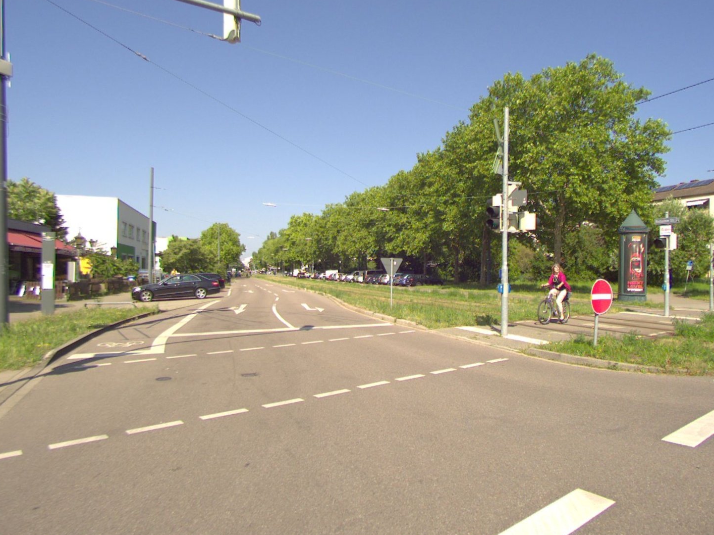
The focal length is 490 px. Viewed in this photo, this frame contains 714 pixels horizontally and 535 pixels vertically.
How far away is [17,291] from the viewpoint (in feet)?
93.7

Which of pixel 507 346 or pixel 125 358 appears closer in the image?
pixel 125 358

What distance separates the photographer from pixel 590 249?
5536 cm

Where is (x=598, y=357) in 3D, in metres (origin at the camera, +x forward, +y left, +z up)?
(7.90, -3.90, -1.39)

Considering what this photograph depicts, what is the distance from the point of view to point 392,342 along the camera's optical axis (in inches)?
399

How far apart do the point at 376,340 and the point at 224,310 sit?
9991 mm

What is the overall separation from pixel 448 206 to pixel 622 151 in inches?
572

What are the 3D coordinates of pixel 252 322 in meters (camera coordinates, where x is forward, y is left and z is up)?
(14.27, 3.02, -1.55)

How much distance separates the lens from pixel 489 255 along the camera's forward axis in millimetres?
54875

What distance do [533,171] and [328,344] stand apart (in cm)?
2562

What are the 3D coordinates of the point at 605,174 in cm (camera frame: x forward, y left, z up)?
(3206, -1630, 584)

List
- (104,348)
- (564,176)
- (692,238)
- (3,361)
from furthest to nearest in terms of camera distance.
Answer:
1. (692,238)
2. (564,176)
3. (104,348)
4. (3,361)

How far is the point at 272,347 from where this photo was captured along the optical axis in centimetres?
963

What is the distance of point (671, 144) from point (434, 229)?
26.6 m

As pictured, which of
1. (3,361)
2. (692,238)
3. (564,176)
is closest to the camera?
(3,361)

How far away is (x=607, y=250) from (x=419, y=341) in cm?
5861

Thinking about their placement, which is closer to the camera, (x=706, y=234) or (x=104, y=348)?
(x=104, y=348)

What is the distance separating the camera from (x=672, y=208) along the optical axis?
4701 cm

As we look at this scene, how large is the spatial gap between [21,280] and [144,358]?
25.4 m

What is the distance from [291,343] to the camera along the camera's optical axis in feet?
33.1

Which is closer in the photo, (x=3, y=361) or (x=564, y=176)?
(x=3, y=361)

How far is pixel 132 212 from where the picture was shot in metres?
64.6

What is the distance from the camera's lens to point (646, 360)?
25.6 ft
